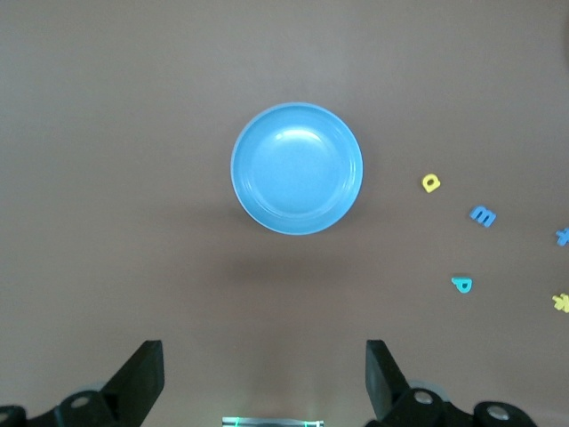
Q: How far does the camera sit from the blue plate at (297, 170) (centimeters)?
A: 53.6
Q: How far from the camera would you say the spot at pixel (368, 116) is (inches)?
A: 20.6
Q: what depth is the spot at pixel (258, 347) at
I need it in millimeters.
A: 618
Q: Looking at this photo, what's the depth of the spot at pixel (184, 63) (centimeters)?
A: 50.5
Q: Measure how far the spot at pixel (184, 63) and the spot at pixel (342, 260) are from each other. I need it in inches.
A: 15.4
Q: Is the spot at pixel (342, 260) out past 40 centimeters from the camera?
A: Yes
